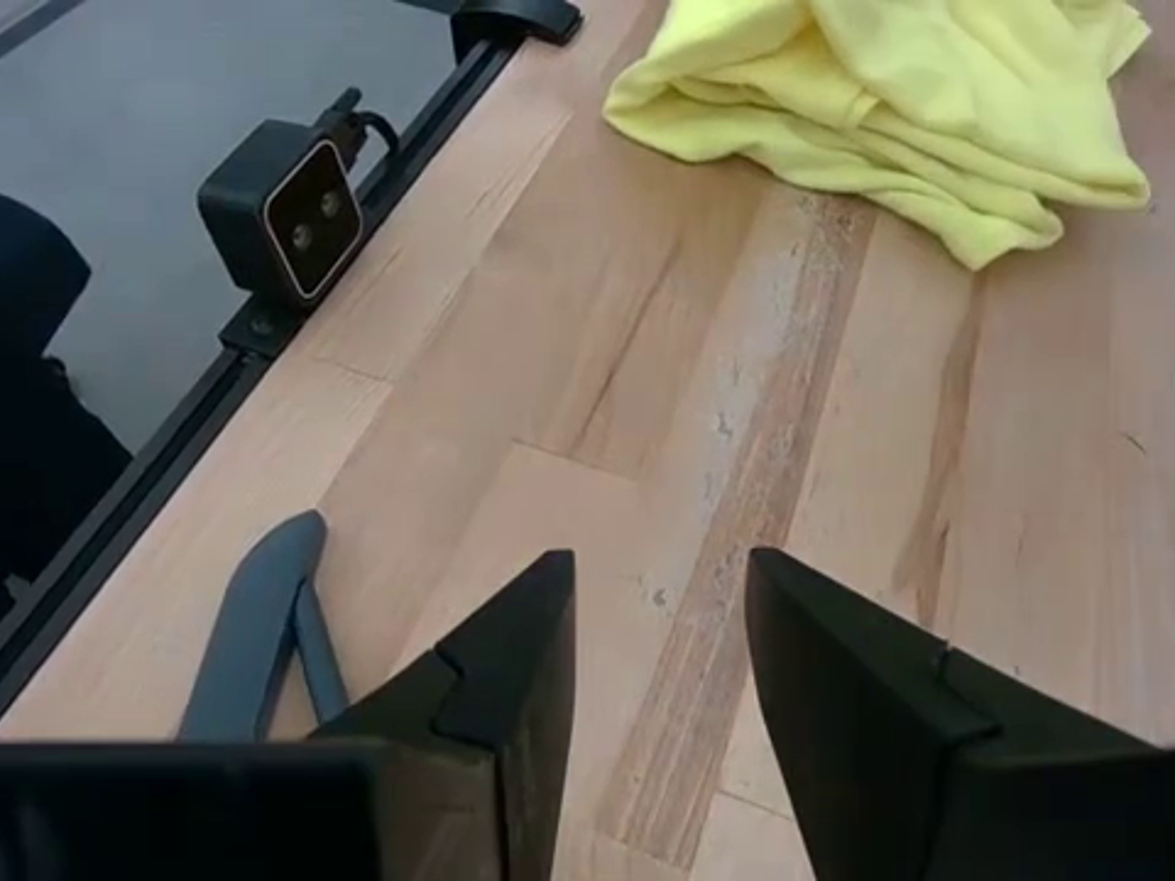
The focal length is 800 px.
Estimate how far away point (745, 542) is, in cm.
24.8
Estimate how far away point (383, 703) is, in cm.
6.4
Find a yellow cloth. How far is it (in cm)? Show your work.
Location: (899, 99)
Endpoints: (620, 134), (1119, 134)
Size in the image = 1119 − 620 = 499 px
Physical size ≈ 20.5 cm
Depth = focal length × physical size / size in the image = 800 × 20.5 / 499 = 32.9 cm
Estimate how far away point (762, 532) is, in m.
0.250
